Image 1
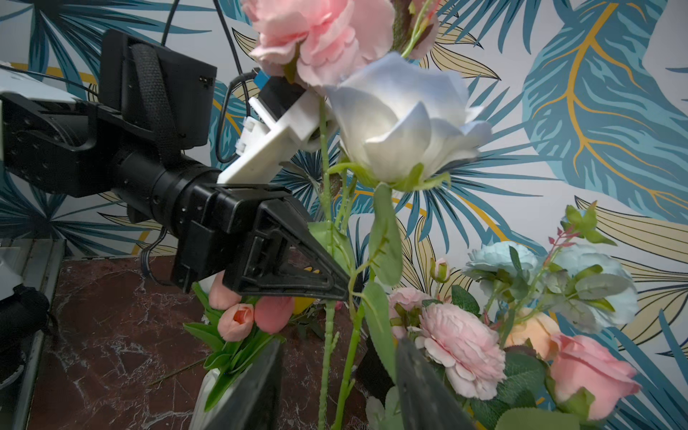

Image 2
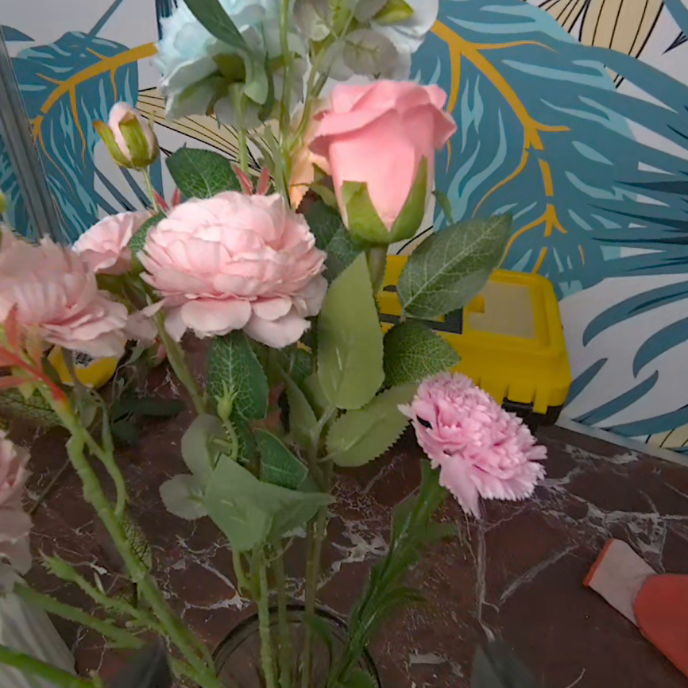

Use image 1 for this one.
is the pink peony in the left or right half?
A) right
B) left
A) right

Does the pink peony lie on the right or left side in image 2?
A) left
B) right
A) left

